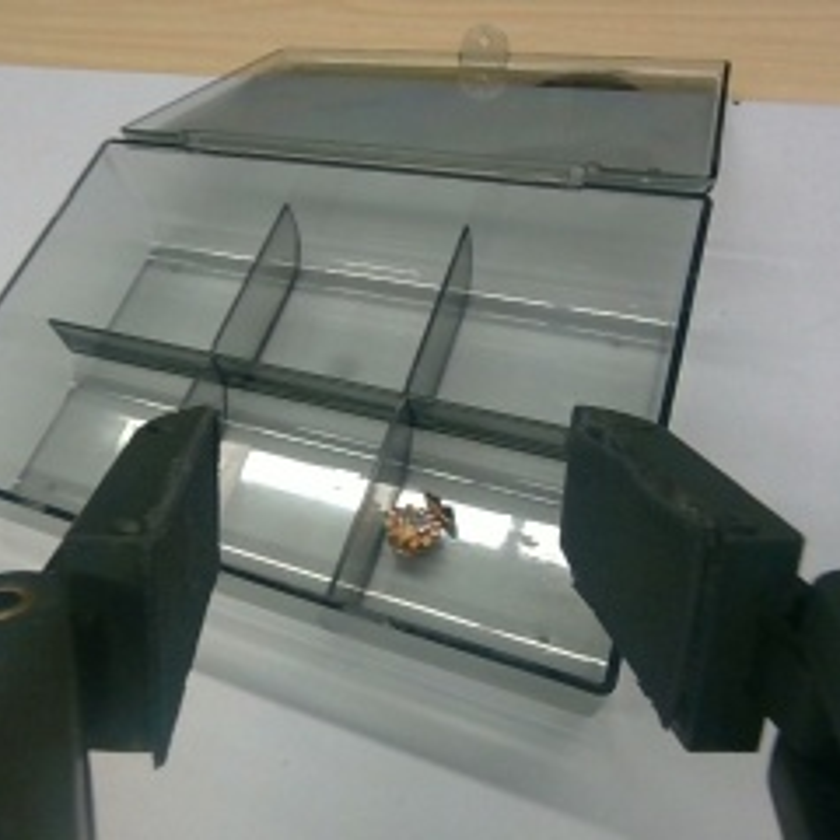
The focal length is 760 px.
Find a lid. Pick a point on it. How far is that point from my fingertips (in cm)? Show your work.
Where the fingertips would meet: at (384, 463), depth ≈ 11.2 cm
Lid: at (530, 117), depth ≈ 26.9 cm
Forward = object depth − fingertip depth = 26.9 − 11.2 = 15.7 cm
Right of the fingertips ≈ 6.4 cm
Down from the fingertips ≈ -11.4 cm
Straight-line distance = √(forward² + right² + down²) = √(15.7² + 6.4² + (-11.4)²) = 20.4 cm
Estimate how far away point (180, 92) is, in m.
0.329
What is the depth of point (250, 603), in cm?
20.1
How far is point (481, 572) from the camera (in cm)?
19.2
